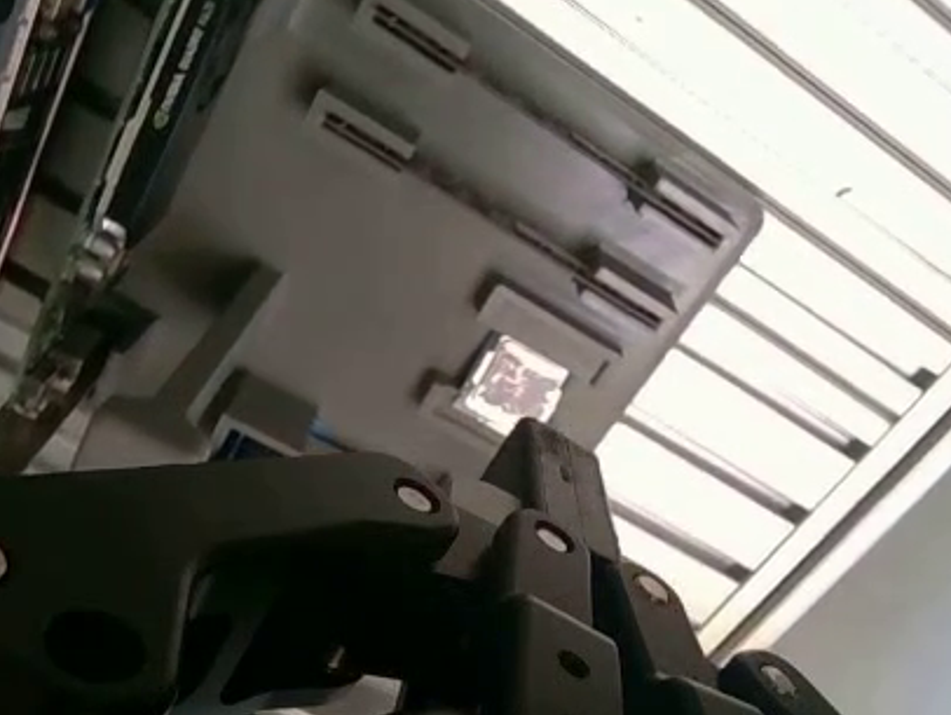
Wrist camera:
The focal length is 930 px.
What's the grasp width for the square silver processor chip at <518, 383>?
Just about 37 mm.
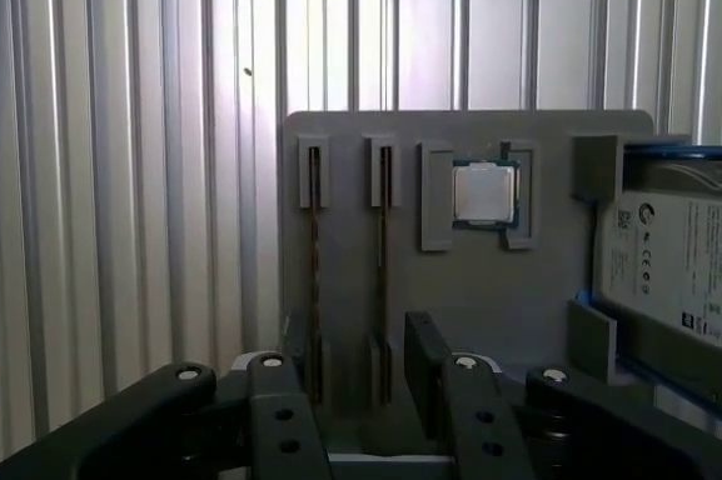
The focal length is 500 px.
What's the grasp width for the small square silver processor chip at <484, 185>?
Just about 32 mm.
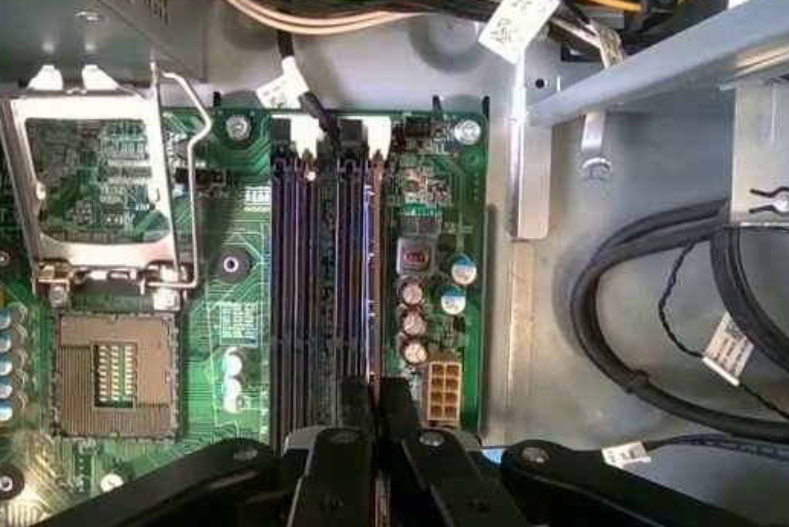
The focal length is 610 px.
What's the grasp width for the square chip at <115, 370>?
Just about 38 mm.
